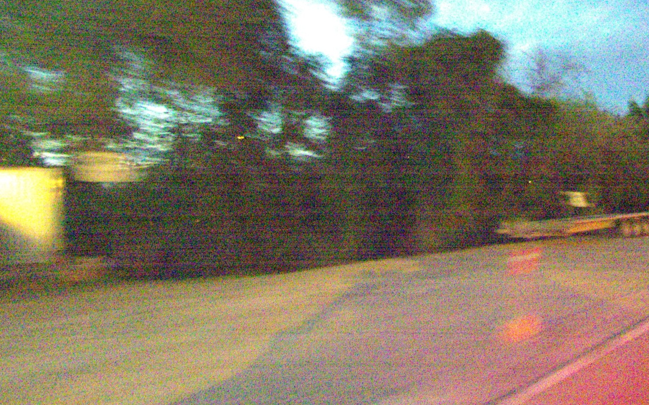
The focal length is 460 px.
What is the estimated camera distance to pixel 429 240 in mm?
12834

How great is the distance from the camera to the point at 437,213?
1287 cm

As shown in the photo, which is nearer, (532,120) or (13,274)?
(13,274)

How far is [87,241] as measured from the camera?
1547 centimetres

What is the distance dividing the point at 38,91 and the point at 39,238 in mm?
4786

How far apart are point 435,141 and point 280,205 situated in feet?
16.6

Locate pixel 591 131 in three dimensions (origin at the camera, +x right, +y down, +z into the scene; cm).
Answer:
(902, -228, 1471)

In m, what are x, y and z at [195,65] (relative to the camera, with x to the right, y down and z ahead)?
(-2.09, -2.15, 7.56)

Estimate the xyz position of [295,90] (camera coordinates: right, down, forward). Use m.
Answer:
(-0.69, -2.67, 11.28)

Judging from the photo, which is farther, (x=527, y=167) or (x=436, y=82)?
(x=527, y=167)

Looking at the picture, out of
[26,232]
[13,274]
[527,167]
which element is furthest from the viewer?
[527,167]

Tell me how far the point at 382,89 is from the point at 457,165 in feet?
9.64

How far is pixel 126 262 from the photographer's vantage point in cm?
1130

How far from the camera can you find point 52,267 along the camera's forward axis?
1104 cm

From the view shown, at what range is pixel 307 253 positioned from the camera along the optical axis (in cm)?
1243

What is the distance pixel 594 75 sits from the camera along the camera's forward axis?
1600cm

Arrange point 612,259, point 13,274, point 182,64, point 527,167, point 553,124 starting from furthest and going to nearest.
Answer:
point 527,167, point 553,124, point 13,274, point 612,259, point 182,64

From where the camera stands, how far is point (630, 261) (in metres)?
8.47

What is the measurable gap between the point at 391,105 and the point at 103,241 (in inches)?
403

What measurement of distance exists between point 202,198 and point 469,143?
6.97 metres

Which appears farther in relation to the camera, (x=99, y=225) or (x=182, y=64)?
(x=99, y=225)

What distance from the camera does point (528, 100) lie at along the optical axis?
13540mm

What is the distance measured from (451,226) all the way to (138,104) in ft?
27.6
